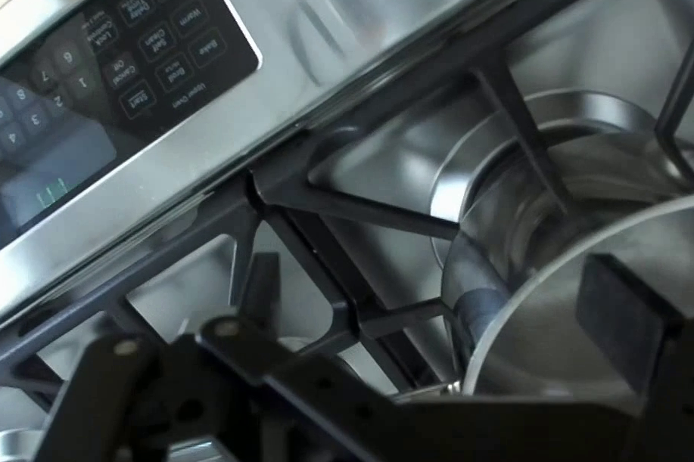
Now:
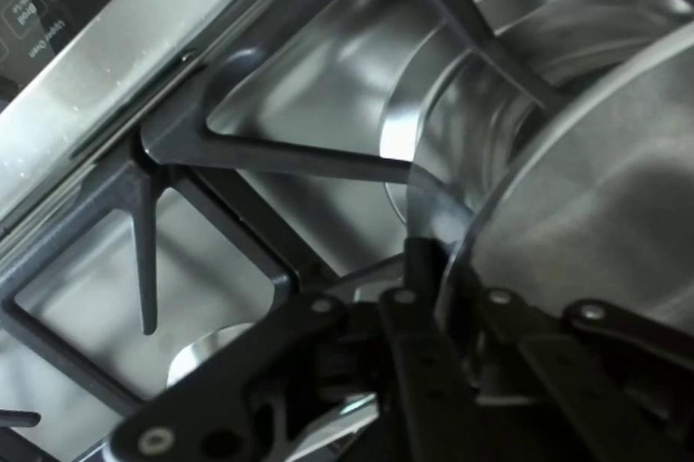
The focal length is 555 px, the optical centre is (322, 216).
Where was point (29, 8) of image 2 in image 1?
[179, 70]
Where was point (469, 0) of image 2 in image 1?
[525, 108]
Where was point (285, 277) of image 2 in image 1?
[344, 304]
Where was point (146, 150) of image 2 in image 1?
[258, 192]
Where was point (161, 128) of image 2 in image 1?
[273, 177]
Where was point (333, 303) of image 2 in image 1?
on the gripper
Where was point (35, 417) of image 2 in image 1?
hidden
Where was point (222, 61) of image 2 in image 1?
[328, 131]
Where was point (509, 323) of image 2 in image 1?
on the gripper
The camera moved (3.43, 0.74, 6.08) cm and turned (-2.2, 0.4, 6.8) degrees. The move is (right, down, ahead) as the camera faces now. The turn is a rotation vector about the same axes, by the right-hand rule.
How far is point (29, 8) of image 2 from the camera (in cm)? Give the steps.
Match in image 1: (179, 70)
Lens distortion: small
Without the rotation = (179, 70) rotated by (2.2, -0.4, -6.8) degrees = (156, 65)
Shift in x = 156 - 29 = 127 px
Pixels from centre = 156 - 322 = -166 px
Depth = (focal length * move right - pixels from centre * move ahead) / shift = (555 * 3.43 - (-166) * 6.08) / 127 = (1903.65 - (-1009.28)) / 127 = 2912.93 / 127 = 22.9 cm
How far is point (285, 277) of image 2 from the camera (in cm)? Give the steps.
Match in image 1: (344, 304)
Lens distortion: small
Without the rotation = (344, 304) rotated by (2.2, -0.4, -6.8) degrees = (349, 279)
Shift in x = 349 - 285 = 64 px
Pixels from centre = 349 - 322 = 27 px
Depth = (focal length * move right - pixels from centre * move ahead) / shift = (555 * 3.43 - 27 * 6.08) / 64 = (1903.65 - 164.16) / 64 = 1739.49 / 64 = 27.2 cm
